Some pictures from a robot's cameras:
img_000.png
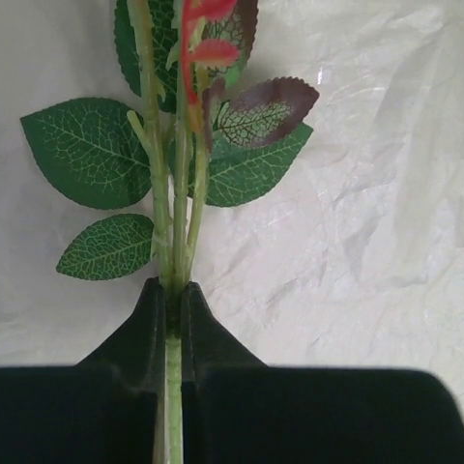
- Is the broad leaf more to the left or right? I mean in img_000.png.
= left
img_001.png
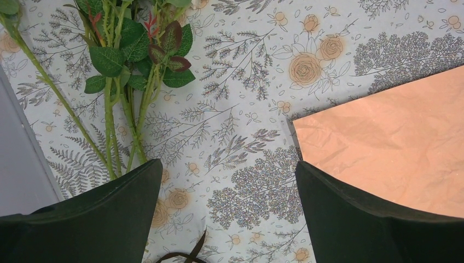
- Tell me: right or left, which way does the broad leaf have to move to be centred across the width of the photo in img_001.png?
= right
